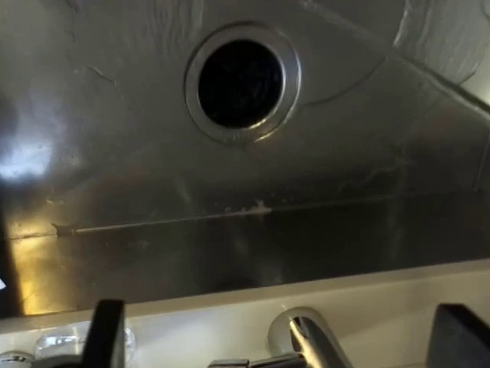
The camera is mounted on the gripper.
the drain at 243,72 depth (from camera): 56.1 centimeters
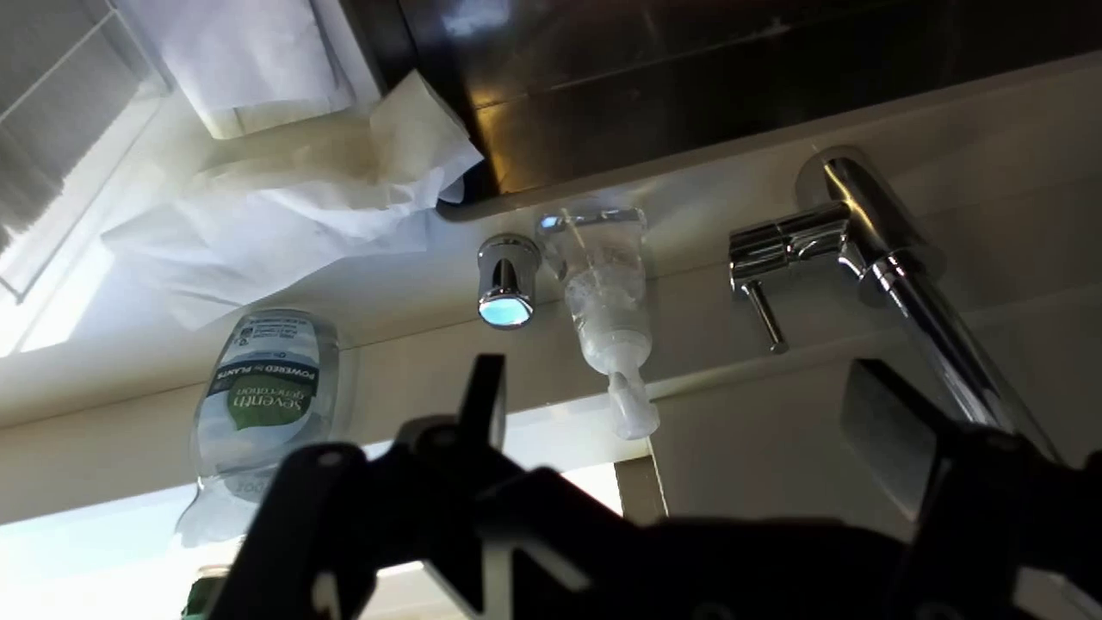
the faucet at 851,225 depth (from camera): 40.3 centimeters
